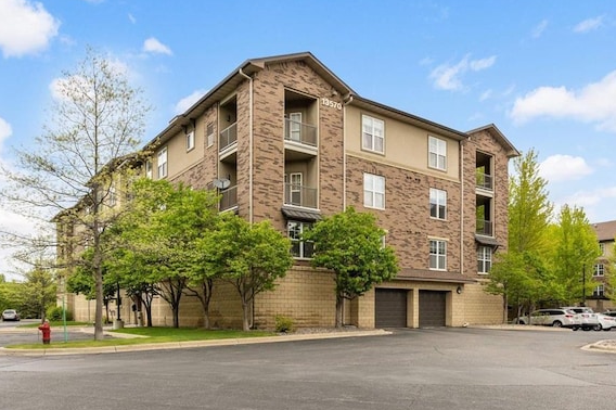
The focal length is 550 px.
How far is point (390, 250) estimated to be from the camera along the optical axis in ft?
85.1

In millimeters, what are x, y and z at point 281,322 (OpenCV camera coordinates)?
(-1153, 5083, 23842)

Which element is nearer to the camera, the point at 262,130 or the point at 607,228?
the point at 262,130

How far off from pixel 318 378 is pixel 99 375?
4.70 metres

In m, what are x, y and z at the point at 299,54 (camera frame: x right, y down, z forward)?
(-0.40, -7.35, 26.94)

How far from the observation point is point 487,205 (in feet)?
129

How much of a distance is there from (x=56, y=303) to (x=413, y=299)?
3828 centimetres

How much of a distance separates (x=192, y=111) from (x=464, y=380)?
2264cm

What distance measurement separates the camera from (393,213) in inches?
1221

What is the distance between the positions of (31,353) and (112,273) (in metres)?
12.9

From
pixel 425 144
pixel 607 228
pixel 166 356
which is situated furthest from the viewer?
pixel 607 228

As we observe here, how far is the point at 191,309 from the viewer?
29890mm

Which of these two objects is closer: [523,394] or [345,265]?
[523,394]

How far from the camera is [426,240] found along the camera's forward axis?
32.6 meters

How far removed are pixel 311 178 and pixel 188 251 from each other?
7.69 metres

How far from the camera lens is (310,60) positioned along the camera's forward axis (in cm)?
2744

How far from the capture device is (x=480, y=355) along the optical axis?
1646cm

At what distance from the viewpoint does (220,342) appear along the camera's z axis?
775 inches

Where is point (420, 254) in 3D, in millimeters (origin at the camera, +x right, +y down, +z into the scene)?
(6468, 2842, 32031)

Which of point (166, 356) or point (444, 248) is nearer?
point (166, 356)

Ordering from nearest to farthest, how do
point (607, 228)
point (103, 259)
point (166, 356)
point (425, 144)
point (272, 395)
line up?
point (272, 395), point (166, 356), point (103, 259), point (425, 144), point (607, 228)

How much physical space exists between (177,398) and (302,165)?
65.8 ft

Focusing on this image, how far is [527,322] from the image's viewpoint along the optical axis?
122ft
